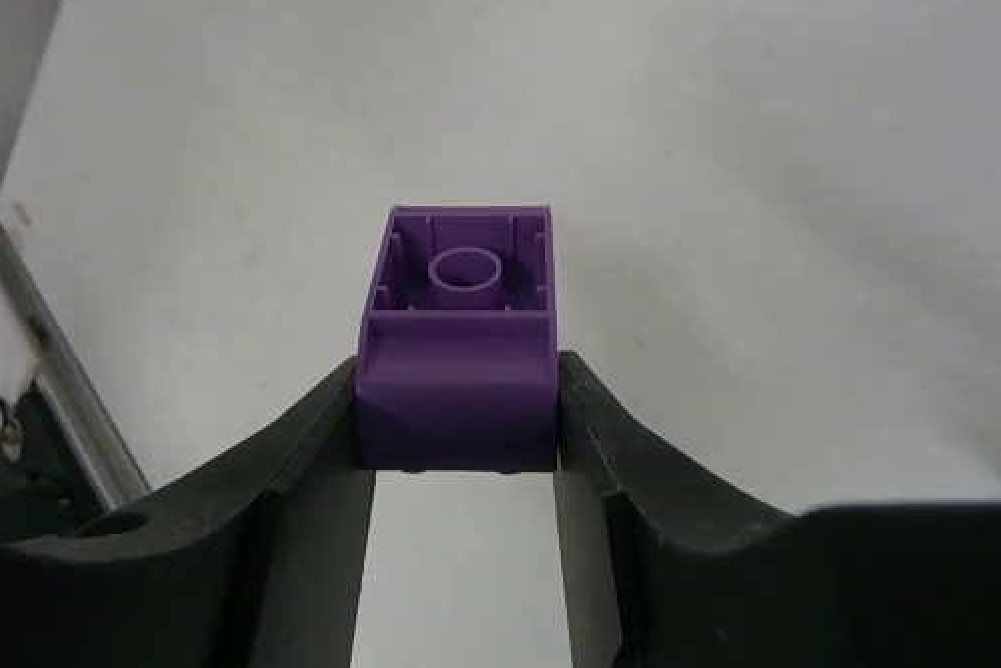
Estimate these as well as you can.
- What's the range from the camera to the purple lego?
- 13.2 cm
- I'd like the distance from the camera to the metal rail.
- 53.8 cm
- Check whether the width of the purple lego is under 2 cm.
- no
